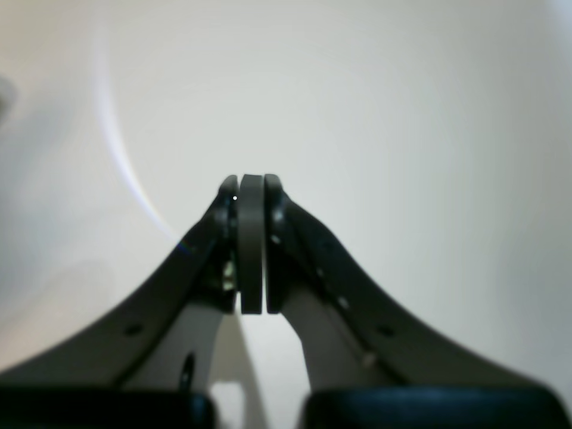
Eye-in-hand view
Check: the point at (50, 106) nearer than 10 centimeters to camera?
no
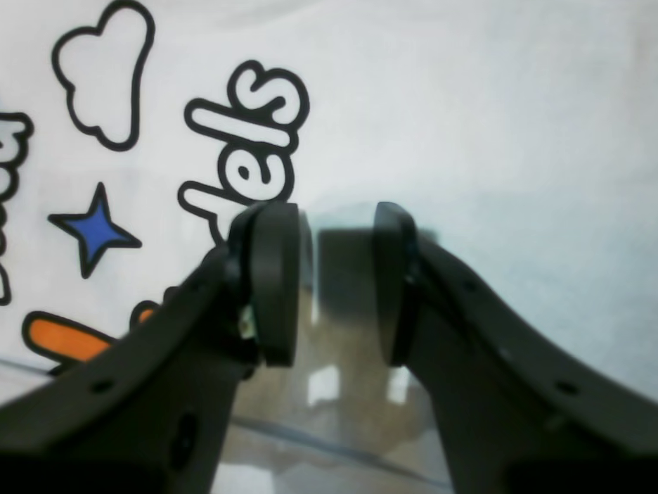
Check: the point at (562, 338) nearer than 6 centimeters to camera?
no
